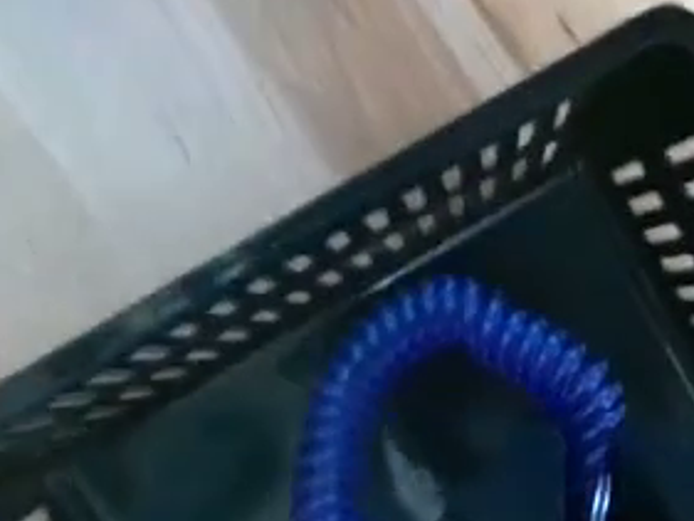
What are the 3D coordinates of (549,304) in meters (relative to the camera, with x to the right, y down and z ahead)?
(0.043, 0.009, 0.166)

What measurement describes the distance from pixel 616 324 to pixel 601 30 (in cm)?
6.3

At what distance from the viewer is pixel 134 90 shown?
0.174 metres

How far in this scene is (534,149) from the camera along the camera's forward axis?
0.444 ft

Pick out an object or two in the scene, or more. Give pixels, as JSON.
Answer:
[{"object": "blue coil", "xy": [332, 438]}]

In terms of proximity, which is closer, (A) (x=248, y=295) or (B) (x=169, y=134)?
(A) (x=248, y=295)

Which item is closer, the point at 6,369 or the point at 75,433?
the point at 75,433

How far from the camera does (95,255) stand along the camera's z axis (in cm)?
17.6

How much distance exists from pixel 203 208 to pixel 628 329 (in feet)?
0.301

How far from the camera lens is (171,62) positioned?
17.3cm

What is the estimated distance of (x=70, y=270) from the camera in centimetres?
17.6

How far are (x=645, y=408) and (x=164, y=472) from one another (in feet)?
0.334

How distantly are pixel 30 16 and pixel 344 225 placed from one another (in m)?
0.092

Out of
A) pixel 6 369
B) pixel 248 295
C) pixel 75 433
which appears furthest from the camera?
pixel 6 369

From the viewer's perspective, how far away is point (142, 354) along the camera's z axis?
0.408ft

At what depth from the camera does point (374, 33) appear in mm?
169

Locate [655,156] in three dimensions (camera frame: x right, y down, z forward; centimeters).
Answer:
(5.5, -1.9, 13.6)

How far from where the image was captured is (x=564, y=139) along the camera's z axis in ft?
0.469
